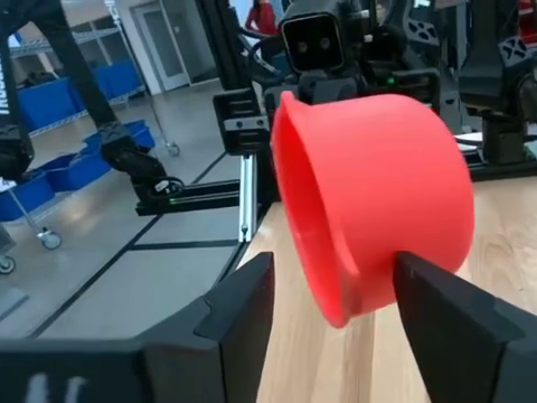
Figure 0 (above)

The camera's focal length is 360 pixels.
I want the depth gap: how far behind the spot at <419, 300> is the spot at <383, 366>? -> 8.1 inches
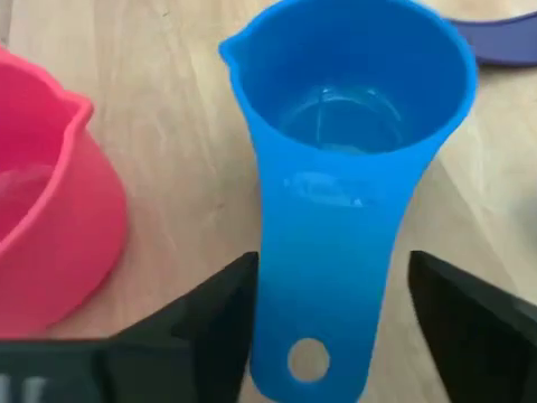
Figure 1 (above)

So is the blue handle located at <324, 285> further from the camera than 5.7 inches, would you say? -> no
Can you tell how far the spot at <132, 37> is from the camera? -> 8.0 inches
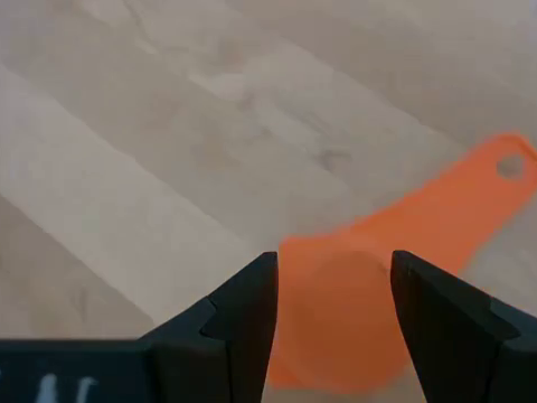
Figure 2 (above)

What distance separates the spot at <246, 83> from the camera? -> 6.9 inches
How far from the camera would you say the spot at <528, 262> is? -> 5.4 inches
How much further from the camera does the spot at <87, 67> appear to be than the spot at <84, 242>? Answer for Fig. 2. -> 1.1 inches
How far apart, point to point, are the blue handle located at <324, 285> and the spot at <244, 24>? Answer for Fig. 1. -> 6.7 inches
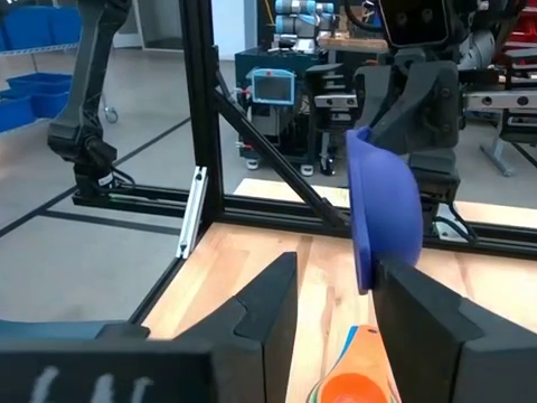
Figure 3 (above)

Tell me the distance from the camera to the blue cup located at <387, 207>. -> 4.4 inches
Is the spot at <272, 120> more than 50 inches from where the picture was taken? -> yes
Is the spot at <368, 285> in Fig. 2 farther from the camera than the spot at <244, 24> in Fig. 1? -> no
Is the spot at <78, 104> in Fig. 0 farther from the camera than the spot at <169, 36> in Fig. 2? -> yes
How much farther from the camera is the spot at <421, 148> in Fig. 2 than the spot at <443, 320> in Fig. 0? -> 3.4 inches
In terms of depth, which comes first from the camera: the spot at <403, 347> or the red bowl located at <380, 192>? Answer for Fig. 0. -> the red bowl located at <380, 192>
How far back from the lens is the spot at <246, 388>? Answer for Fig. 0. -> 2.9 inches
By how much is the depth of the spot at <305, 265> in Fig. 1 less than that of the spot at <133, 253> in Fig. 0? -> 89.9 inches
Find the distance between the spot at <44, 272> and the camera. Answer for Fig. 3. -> 69.7 inches
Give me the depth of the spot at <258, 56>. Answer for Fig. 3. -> 90.4 inches
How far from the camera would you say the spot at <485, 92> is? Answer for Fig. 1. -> 6.5 inches
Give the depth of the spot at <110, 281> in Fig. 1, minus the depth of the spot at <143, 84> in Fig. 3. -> -181.7 inches
